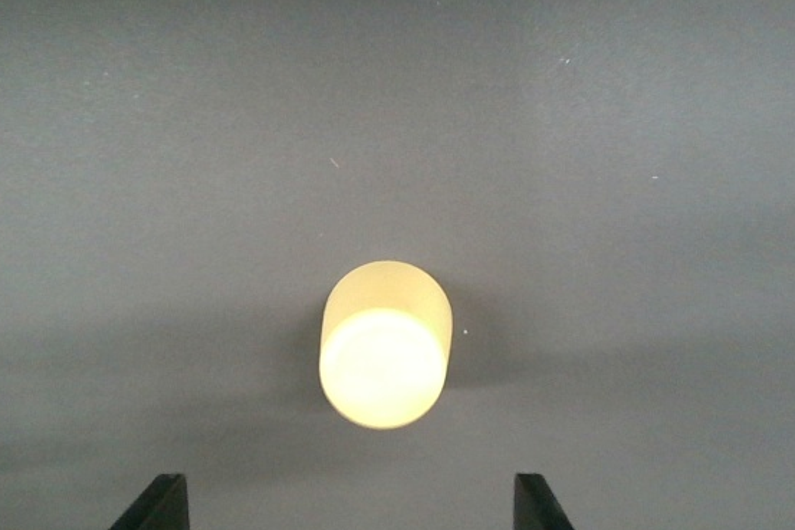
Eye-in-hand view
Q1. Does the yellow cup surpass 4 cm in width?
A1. yes

